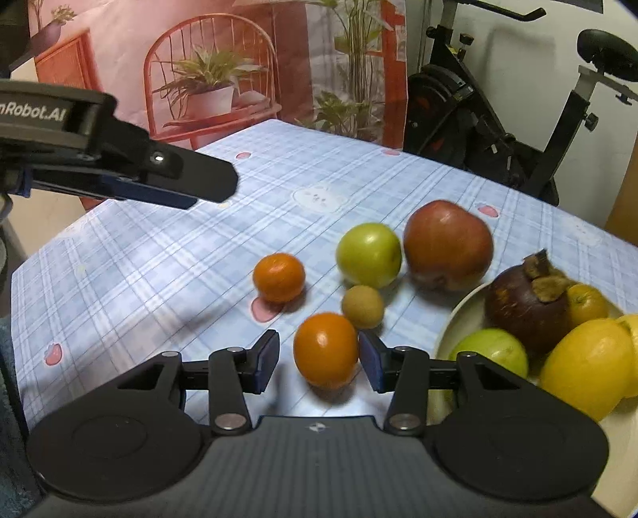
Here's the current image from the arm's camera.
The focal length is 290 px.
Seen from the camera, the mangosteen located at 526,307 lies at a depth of 5.2 inches.
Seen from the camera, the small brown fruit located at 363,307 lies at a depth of 6.9 inches.
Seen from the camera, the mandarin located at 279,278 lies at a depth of 7.7 inches.
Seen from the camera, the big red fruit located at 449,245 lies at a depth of 7.0 inches.
